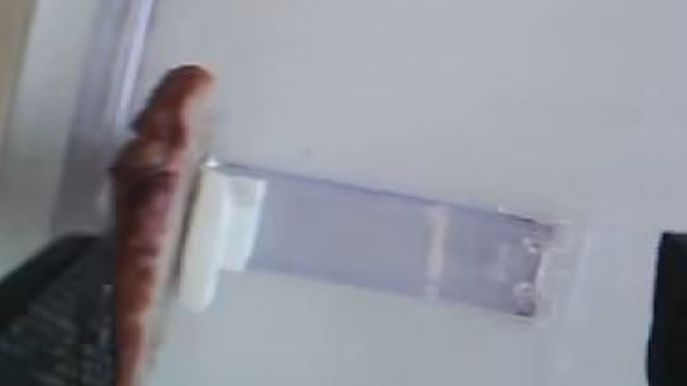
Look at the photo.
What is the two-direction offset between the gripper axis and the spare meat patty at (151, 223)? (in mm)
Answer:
Left by 53 millimetres; down by 32 millimetres
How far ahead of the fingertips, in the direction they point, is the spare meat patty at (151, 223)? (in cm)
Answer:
7.8 centimetres
